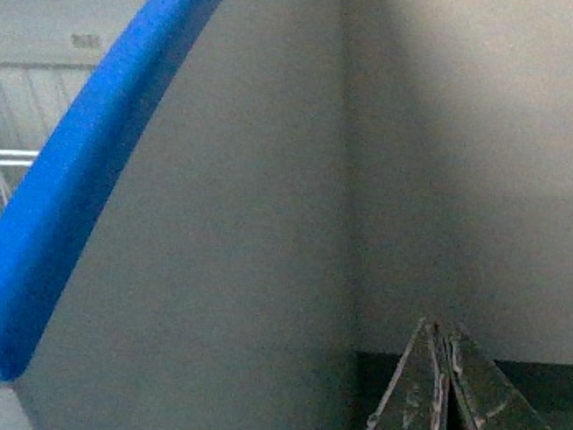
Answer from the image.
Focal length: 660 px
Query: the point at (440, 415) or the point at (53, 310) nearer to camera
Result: the point at (440, 415)
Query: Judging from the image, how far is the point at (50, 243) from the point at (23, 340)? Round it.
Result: 3 cm
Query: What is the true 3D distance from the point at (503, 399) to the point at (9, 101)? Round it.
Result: 79 cm
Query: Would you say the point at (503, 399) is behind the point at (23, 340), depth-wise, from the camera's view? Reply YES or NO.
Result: NO
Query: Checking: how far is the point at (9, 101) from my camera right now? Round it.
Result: 78 cm
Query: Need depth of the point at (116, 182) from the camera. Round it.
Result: 27 cm
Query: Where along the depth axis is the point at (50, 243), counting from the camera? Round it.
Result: 23 cm
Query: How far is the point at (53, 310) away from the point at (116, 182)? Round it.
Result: 6 cm
